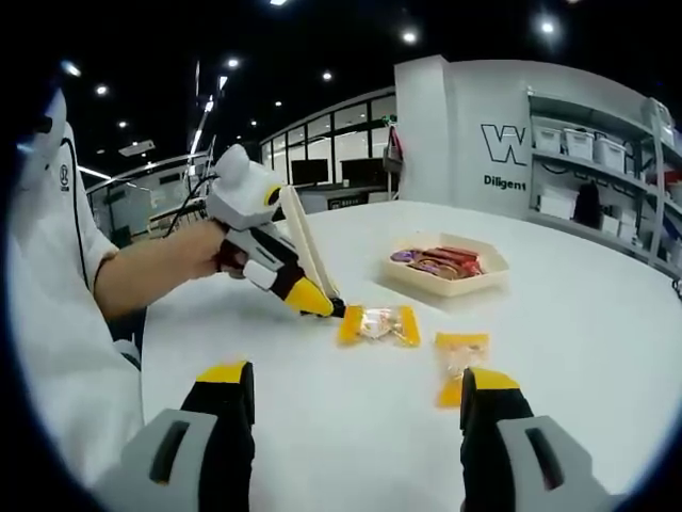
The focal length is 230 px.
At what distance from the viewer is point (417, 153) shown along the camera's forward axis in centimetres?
237.6

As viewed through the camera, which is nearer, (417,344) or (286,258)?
(417,344)

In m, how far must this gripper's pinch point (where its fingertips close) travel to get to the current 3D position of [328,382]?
0.055

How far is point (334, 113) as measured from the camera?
135.54 inches

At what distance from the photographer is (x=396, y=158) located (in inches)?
96.35

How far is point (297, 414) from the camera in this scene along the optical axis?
0.417 ft

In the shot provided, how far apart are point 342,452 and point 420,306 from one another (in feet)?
0.600

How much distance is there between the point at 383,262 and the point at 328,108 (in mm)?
4120

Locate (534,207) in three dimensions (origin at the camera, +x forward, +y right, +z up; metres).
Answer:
(1.810, 2.007, 0.622)

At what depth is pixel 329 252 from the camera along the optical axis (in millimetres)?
434

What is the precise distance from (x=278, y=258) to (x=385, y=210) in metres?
0.735

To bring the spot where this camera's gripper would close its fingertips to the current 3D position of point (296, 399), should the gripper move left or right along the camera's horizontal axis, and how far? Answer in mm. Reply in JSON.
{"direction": "left", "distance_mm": 52}

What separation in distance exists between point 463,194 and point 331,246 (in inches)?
98.60

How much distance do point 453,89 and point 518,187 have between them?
142.5cm

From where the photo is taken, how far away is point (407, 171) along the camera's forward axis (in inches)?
99.91

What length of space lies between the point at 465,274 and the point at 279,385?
0.258 m

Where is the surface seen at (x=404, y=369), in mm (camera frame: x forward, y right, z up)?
(164, 42, -86)

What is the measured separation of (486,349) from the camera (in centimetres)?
15.9

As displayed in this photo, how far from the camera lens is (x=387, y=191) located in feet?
8.584

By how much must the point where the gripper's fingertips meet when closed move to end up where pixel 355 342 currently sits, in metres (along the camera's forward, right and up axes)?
(0.071, -0.008, -0.017)

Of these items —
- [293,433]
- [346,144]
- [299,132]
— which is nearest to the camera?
[293,433]

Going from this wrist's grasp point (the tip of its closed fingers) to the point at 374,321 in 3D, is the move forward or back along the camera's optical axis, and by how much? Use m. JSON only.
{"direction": "forward", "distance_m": 0.075}

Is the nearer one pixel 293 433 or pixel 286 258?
pixel 293 433

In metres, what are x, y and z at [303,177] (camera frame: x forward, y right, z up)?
(2.696, -0.630, 1.112)

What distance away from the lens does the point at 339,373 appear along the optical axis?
16.4 centimetres

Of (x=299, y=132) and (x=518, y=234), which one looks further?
(x=299, y=132)

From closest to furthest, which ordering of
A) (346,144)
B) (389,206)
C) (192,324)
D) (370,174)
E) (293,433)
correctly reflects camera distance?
(293,433) → (192,324) → (389,206) → (370,174) → (346,144)
